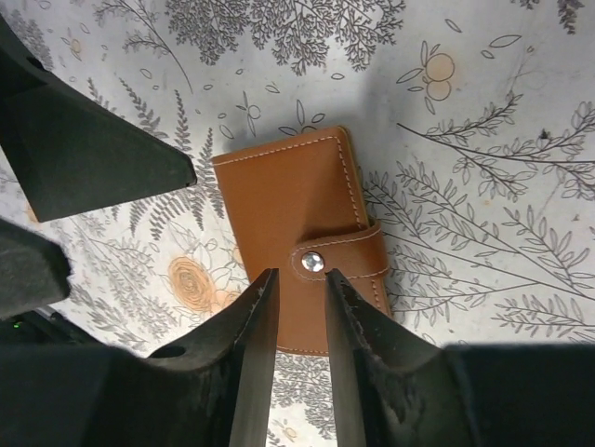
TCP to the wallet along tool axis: 2.9cm
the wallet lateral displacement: 0.2cm right
